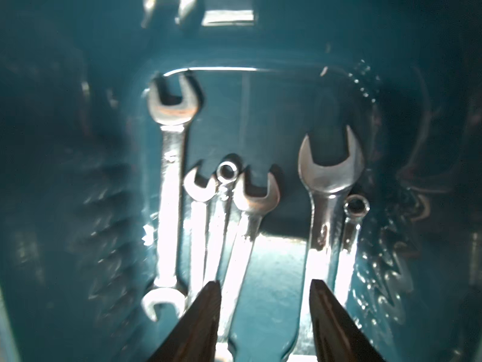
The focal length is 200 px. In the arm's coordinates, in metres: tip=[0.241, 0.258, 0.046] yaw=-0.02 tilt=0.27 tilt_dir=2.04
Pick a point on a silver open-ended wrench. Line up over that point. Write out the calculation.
Silver open-ended wrench: pixel (174, 117)
Going straight down, the gripper lands at: (271, 248)
Gap right in the image ≈ -0.055 m
Gap up in the image ≈ 0.076 m
Image right, in the arm's axes = (cos(yaw), sin(yaw)) = (cos(-0.02), sin(-0.02)) = (1.000, -0.020)
Image up, in the arm's axes = (-sin(yaw), cos(yaw)) = (0.020, 1.000)
Move = gap right × image right + gap up × image up = -0.055 × (1.000, -0.020) + 0.076 × (0.020, 1.000) = (-0.053, 0.077) m
New position = tip + move = (0.241, 0.258) + (-0.053, 0.077) = (0.188, 0.335) m
Distance to move = √((-0.053)² + 0.077²) = 0.093 m
Lined up already (within 0.02 m)? 0.093 ≥ 0.02, so no
